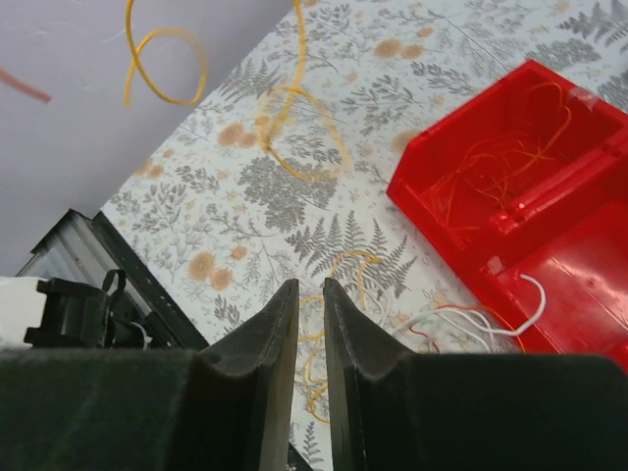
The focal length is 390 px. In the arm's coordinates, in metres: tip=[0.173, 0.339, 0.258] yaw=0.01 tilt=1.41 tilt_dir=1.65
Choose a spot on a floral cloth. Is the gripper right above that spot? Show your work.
Floral cloth: at (219, 221)
Where the gripper would land: (412, 386)
Offset right in the picture ≈ -0.231 m
Offset up in the picture ≈ 0.224 m
Picture right, in the arm's axes = (cos(yaw), sin(yaw)) = (cos(0.01), sin(0.01)) = (1.000, 0.010)
Picture up, in the arm's axes = (-sin(yaw), cos(yaw)) = (-0.010, 1.000)
Move = offset right × picture right + offset up × picture up = -0.231 × (1.000, 0.010) + 0.224 × (-0.010, 1.000) = (-0.233, 0.222) m
New position = tip + move = (0.173, 0.339) + (-0.233, 0.222) = (-0.060, 0.561) m
Distance to move = √((-0.233)² + 0.222²) = 0.322 m
Lined up (within 0.02 m)? 0.322 ≥ 0.02, so no
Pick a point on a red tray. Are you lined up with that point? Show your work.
Red tray: at (559, 231)
Where the gripper would land: (412, 386)
Offset right in the picture ≈ 0.149 m
Offset up in the picture ≈ 0.123 m
Picture right, in the arm's axes = (cos(yaw), sin(yaw)) = (cos(0.01), sin(0.01)) = (1.000, 0.010)
Picture up, in the arm's axes = (-sin(yaw), cos(yaw)) = (-0.010, 1.000)
Move = offset right × picture right + offset up × picture up = 0.149 × (1.000, 0.010) + 0.123 × (-0.010, 1.000) = (0.148, 0.124) m
New position = tip + move = (0.173, 0.339) + (0.148, 0.124) = (0.321, 0.463) m
Distance to move = √(0.148² + 0.124²) = 0.193 m
Lined up (within 0.02 m)? 0.193 ≥ 0.02, so no
